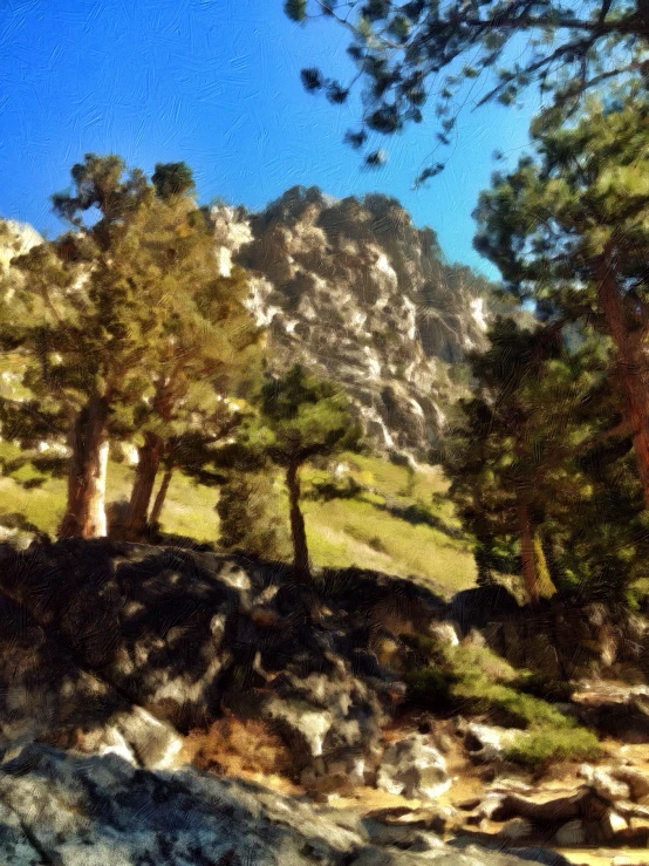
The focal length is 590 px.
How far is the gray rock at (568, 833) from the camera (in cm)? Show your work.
Edges: (554, 836), (585, 836)
Actual size ≈ 24.7 cm
Size in pixels = 585 − 554 = 31 px
Distance = focal length × actual size ÷ size in pixels = 590 × 24.7 ÷ 31 = 470.1 cm
